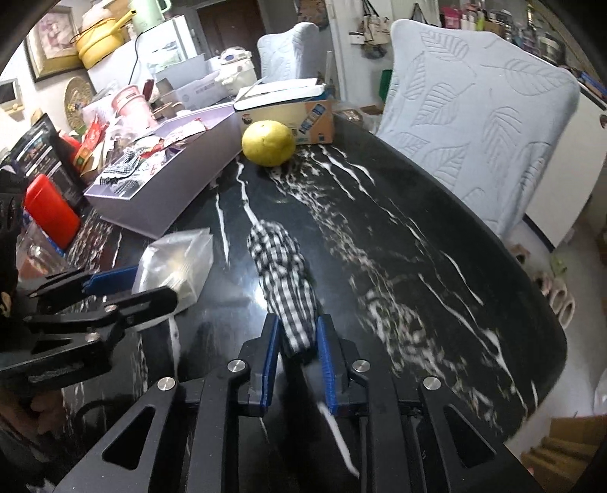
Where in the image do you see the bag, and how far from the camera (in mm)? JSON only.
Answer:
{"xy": [175, 258], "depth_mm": 144}

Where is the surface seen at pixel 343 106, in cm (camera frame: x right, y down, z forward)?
(37.0, -125.9, 161.7)

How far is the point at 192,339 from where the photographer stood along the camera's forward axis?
5.62 inches

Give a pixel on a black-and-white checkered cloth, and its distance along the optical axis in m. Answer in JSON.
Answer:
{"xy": [281, 262], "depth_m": 0.137}

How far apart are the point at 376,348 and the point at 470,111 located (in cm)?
44.6

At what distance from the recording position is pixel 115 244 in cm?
23.5

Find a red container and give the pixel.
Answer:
(49, 212)

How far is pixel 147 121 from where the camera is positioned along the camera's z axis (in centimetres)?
38.4

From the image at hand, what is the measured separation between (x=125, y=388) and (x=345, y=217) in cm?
22.6

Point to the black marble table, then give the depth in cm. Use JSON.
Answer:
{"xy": [417, 235], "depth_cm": 16.0}

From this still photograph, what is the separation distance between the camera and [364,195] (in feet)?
0.638

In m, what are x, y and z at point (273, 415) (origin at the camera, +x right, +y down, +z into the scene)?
(-0.014, 0.086, 0.107)

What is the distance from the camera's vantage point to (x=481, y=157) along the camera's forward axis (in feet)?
0.950

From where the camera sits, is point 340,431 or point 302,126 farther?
point 302,126

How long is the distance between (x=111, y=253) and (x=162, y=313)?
0.610ft

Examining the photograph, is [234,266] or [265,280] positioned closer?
[265,280]

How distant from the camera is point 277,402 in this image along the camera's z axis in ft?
0.366

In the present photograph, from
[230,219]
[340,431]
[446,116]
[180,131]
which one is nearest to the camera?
[340,431]

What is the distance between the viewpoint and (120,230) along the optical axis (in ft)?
0.821

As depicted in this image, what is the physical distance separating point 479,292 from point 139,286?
0.232m

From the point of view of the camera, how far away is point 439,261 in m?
0.143
